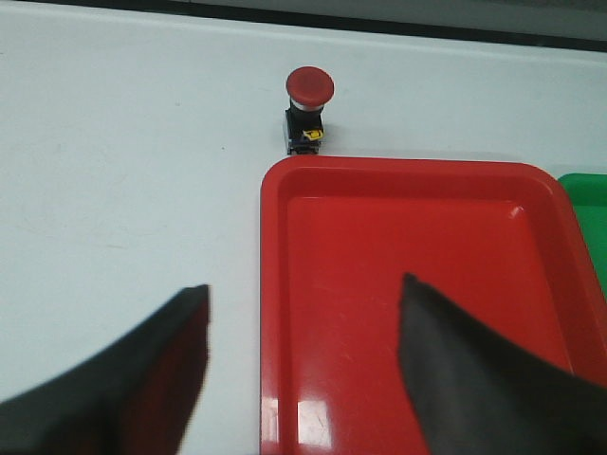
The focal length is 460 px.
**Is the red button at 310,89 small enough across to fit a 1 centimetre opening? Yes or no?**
no

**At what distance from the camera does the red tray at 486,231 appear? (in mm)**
~415 millimetres

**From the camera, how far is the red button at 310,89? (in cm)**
~36.7 centimetres

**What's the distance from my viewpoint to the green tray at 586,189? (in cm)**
~42.3 centimetres

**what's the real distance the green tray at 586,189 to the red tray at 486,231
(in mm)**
~101 millimetres

